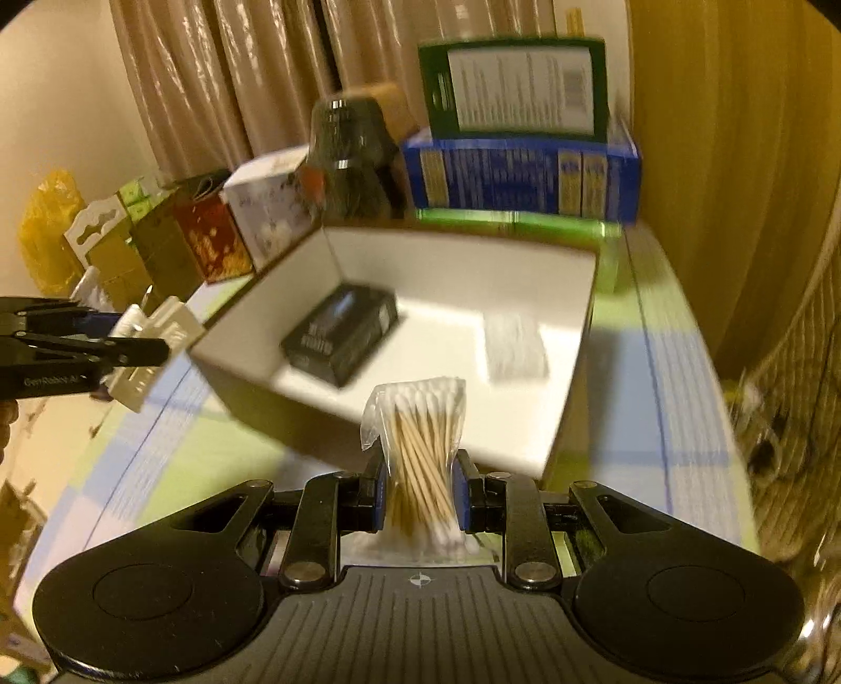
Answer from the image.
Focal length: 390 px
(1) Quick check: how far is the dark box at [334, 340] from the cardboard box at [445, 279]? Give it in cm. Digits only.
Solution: 14.7
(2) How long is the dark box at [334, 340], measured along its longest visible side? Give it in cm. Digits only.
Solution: 12.8
